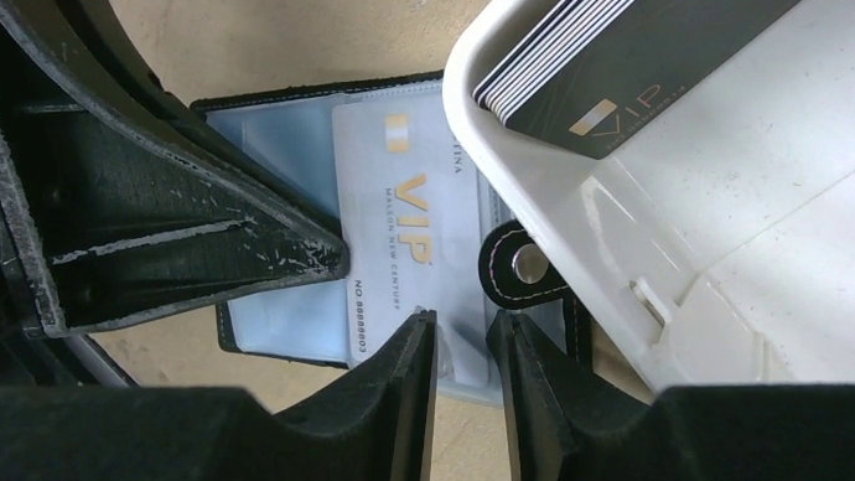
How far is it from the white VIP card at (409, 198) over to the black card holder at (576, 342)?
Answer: around 6.6 centimetres
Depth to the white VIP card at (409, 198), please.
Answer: around 16.4 centimetres
